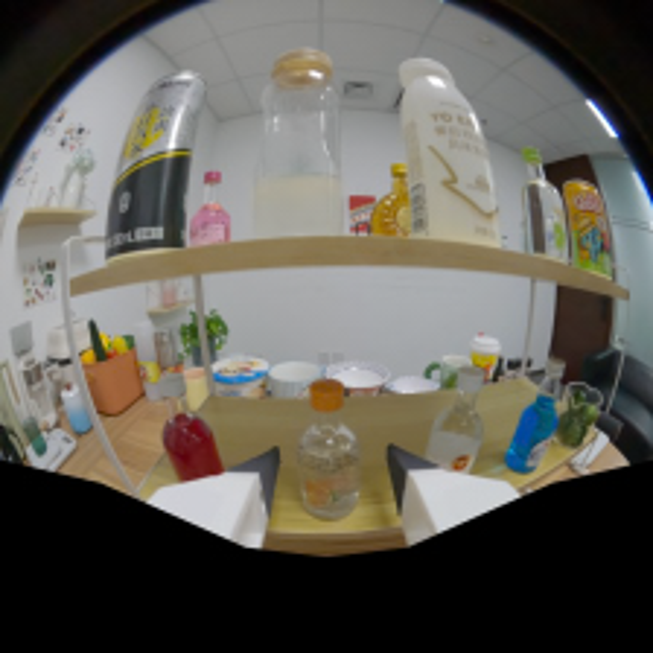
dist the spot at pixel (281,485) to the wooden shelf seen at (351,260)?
0.173 m.
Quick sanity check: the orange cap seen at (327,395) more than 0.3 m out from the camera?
No.
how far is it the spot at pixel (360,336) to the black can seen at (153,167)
1.970 m.
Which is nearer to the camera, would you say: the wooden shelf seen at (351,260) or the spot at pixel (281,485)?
The wooden shelf seen at (351,260).
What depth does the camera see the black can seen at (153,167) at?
0.090 m.
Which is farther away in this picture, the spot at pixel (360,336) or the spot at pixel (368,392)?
The spot at pixel (360,336).
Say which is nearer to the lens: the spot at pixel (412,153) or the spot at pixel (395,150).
The spot at pixel (412,153).
